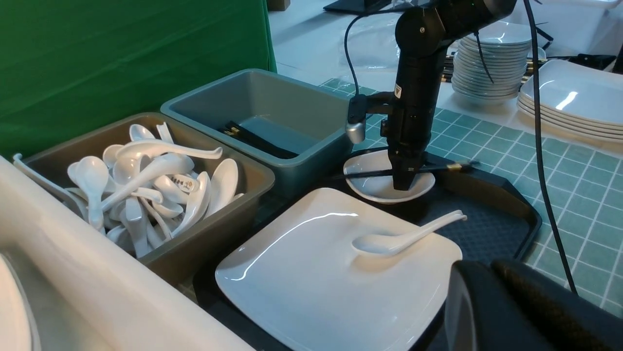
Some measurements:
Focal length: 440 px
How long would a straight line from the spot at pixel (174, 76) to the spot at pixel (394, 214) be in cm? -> roughly 43.8 centimeters
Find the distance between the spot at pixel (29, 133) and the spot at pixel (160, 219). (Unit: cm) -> roughly 23.5 centimeters
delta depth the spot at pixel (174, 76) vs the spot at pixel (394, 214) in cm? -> roughly 11.9 centimeters
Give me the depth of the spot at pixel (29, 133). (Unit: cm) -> roughly 60.0 centimeters
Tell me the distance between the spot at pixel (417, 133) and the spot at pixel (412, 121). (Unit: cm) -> roughly 2.0 centimeters
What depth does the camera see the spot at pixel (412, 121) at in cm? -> roughly 57.2 centimeters
